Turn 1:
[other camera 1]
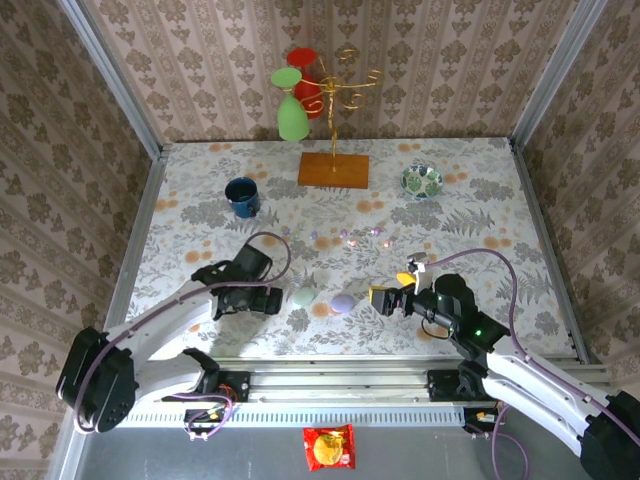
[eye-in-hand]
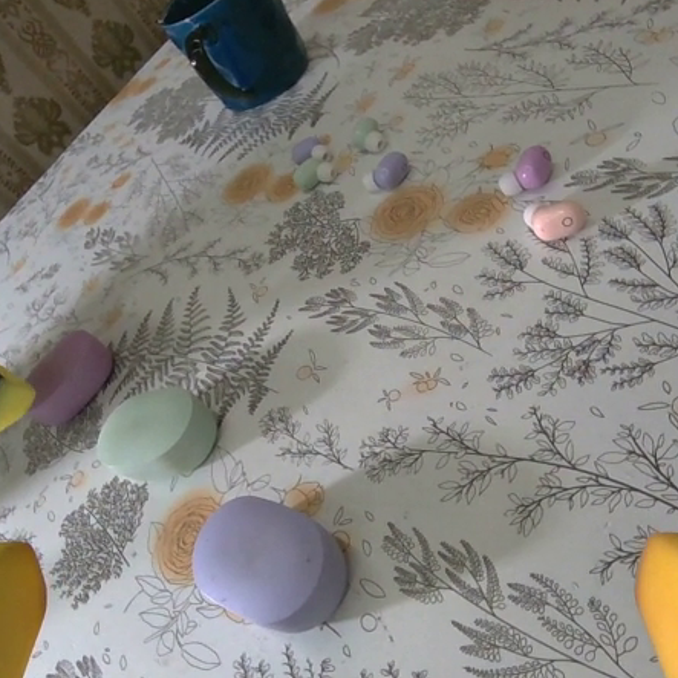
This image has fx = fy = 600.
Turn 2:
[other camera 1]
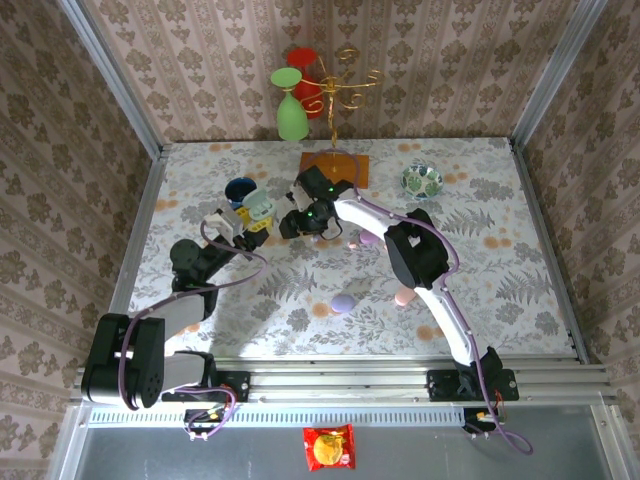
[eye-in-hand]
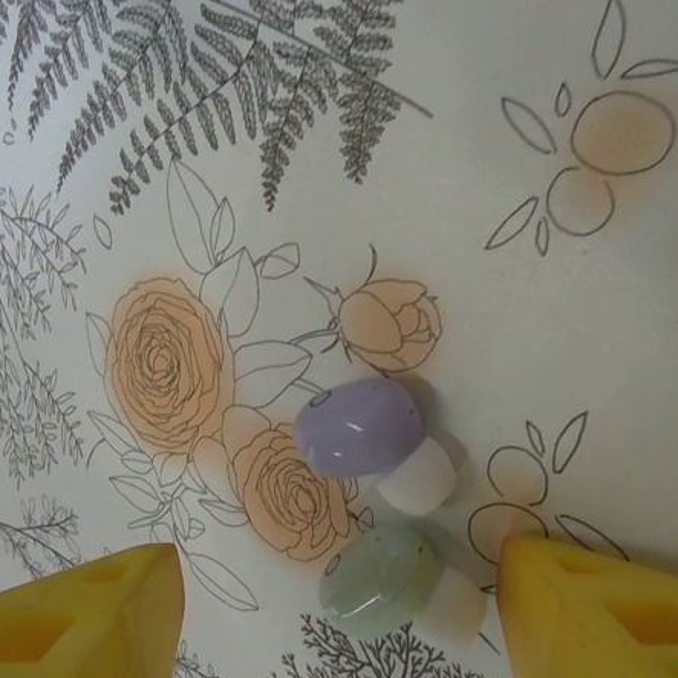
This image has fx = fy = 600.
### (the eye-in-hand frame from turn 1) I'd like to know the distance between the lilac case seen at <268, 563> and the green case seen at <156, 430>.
About 3.9 inches

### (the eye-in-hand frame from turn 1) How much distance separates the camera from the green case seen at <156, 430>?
About 10.9 inches

